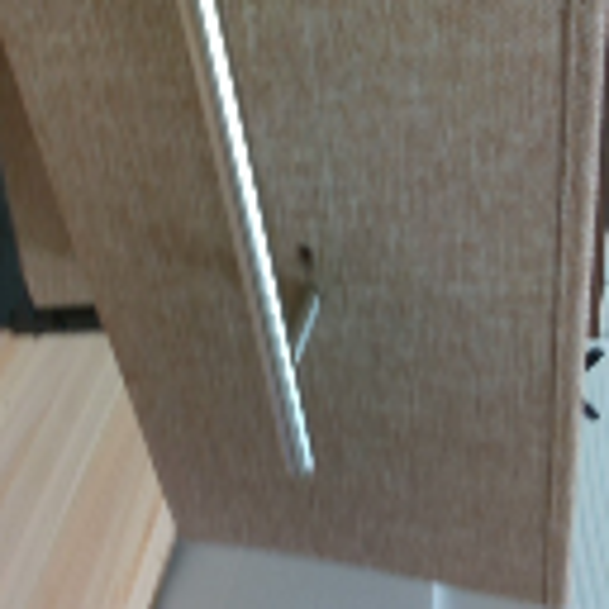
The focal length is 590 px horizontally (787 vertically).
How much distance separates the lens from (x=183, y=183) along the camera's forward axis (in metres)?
0.217

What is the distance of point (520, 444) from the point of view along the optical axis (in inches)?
9.05

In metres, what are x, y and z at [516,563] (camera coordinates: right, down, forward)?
(0.094, 0.087, 0.263)

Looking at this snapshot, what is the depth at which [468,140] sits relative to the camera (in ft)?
0.586

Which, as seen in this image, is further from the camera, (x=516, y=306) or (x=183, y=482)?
(x=183, y=482)

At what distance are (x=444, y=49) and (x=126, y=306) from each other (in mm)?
157

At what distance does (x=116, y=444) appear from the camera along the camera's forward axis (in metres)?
0.636

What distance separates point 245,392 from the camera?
0.261 m

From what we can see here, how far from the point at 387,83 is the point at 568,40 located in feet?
0.162

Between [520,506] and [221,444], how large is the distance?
5.35 inches

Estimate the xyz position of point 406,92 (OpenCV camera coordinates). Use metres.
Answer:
(0.031, -0.047, 0.177)

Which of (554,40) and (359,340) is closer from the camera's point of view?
(554,40)

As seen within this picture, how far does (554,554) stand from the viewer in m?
0.252

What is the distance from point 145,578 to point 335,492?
47.5 cm

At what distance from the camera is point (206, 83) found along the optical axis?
16.5 centimetres

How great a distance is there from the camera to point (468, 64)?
0.553ft

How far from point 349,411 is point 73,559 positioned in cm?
43.0

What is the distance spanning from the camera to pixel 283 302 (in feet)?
0.752

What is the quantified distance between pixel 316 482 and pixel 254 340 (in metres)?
0.066

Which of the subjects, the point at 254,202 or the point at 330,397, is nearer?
the point at 254,202

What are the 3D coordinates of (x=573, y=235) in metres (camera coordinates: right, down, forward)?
(0.083, -0.016, 0.183)
